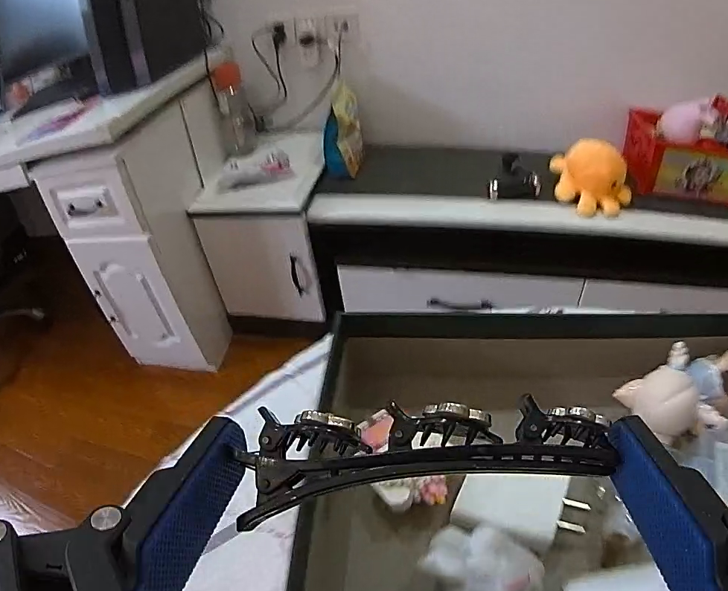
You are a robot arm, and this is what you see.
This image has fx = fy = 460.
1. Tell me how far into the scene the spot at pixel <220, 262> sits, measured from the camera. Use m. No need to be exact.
1.13 m
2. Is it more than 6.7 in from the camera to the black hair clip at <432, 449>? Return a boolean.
False
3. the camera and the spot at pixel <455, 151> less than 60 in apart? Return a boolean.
True
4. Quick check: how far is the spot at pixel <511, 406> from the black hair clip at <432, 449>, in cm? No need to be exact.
17 cm
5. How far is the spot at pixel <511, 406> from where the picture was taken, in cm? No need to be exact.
25 cm
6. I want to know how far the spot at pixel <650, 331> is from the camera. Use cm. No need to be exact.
23 cm
